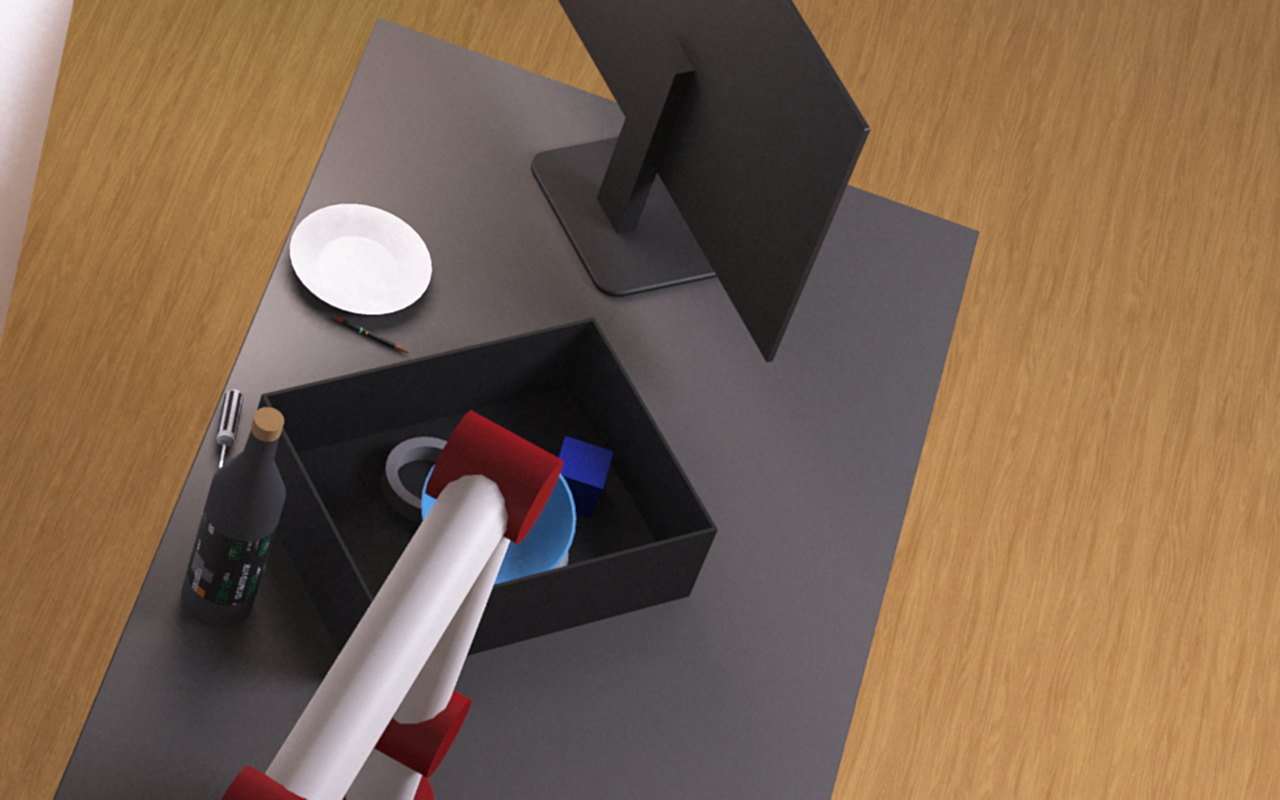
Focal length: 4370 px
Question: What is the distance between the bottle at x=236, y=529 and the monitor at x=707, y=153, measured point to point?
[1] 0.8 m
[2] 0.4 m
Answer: 1

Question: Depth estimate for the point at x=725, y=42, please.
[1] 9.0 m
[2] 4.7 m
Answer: 2

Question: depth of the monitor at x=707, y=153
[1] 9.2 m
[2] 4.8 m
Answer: 2

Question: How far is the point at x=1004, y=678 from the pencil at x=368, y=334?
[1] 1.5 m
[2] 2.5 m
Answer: 1

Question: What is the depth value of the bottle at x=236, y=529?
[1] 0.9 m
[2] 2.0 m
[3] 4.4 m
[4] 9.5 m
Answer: 3

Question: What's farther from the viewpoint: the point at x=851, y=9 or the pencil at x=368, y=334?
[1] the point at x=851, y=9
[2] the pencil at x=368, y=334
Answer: 1

